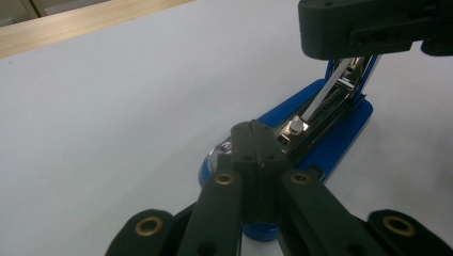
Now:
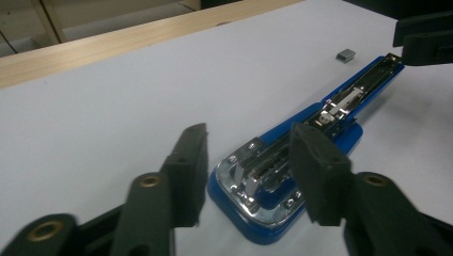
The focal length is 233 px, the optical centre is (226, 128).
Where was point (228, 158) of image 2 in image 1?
[221, 144]
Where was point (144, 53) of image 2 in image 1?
[126, 28]
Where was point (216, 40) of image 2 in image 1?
[207, 11]
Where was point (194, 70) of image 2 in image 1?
[183, 46]
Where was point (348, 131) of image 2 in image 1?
[357, 110]
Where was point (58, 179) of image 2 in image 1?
[26, 174]
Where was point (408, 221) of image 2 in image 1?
on the gripper
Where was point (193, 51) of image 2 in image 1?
[182, 24]
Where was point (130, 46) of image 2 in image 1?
[112, 21]
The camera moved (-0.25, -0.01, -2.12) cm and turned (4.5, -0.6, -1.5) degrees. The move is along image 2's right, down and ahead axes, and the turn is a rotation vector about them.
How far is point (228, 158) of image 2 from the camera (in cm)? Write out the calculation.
Same point in image 1: (221, 144)
Lens distortion: small
With the camera's turn undone = (221, 144) rotated by (-4.5, 0.6, 1.5) degrees = (223, 162)
Disparity in x = 223 - 228 = -5 px, too small to triangulate
Depth by eye ~ 15.1 cm
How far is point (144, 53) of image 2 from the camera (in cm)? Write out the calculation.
Same point in image 1: (126, 28)
Lens distortion: small
With the camera's turn undone = (126, 28) rotated by (-4.5, 0.6, 1.5) degrees = (134, 47)
Disparity in x = 134 - 144 = -10 px
Pixels from centre = 134 - 226 = -92 px
Depth = (focal length * move right - pixels from centre * move ahead) / disparity = (233 * (-0.25) - (-92) * (-2.12)) / (-10) = (-58.25 - 195.04) / (-10) = -253.29 / (-10) = 25.3 cm
